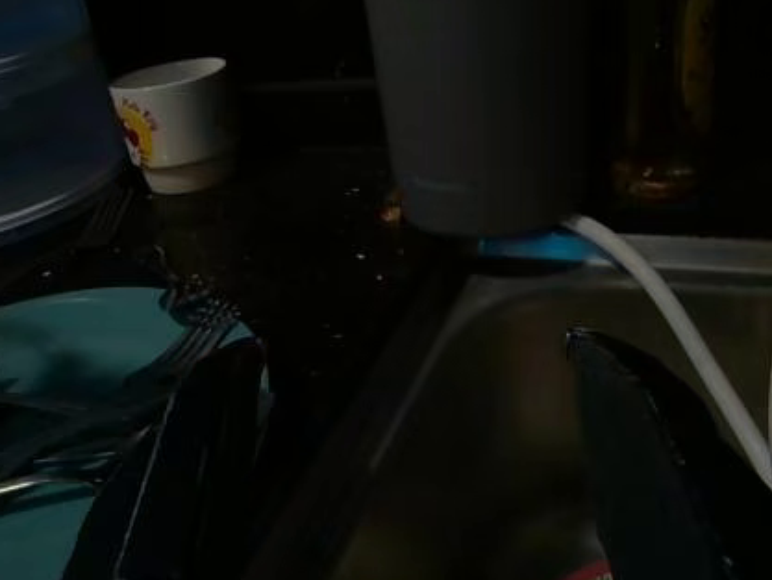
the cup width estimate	7.9 cm
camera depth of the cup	51.6 cm
